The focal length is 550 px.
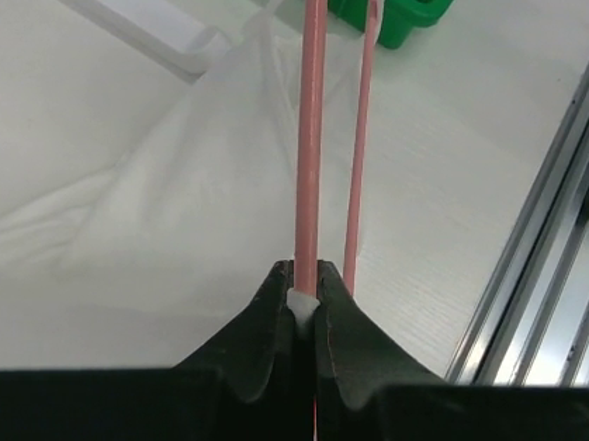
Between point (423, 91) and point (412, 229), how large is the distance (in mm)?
110

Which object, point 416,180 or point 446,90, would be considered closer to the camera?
point 416,180

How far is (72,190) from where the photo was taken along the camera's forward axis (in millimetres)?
331

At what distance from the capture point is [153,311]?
0.324 meters

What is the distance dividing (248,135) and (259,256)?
82mm

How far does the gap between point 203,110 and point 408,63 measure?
161 mm

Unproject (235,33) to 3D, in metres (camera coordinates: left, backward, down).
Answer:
(0.043, -0.393, -0.135)

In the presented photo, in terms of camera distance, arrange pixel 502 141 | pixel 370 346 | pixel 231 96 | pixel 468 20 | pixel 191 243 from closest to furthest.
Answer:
pixel 370 346, pixel 191 243, pixel 231 96, pixel 502 141, pixel 468 20

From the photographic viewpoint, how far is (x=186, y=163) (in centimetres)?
35.3

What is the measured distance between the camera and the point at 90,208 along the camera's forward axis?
0.336m

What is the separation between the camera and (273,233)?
350mm

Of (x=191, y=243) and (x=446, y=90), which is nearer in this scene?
(x=191, y=243)

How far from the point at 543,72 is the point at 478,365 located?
24.2 cm

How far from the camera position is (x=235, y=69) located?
14.70 inches

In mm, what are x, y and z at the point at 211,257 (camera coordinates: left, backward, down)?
(51, -339, 23)

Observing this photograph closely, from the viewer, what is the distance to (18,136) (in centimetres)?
34.2

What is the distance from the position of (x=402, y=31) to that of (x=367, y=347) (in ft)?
1.103

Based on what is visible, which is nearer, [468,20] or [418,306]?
[418,306]

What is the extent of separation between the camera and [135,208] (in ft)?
1.115

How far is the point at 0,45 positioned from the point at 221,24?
0.484ft

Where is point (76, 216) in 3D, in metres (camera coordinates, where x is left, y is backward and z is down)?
(0.132, -0.332, -0.002)

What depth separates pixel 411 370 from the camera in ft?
0.265

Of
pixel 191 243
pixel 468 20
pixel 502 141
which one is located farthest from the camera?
pixel 468 20
